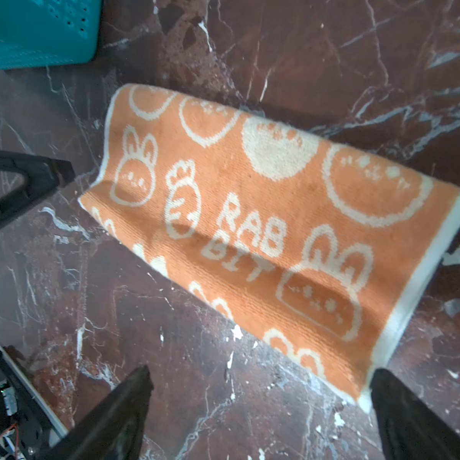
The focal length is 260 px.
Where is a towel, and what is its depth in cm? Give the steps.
Position in the image: (277, 223)
Endpoints: (213, 308), (302, 131)
Apparent span = √((302 − 213)² + (308 − 131)²) = 198 px
Actual span ≈ 11.0 cm
Distance from the camera = focal length × actual span / apparent span = 260 × 11.0 / 198 = 14.4 cm
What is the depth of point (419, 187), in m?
0.115
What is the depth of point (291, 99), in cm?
17.0
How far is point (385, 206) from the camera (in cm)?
12.3
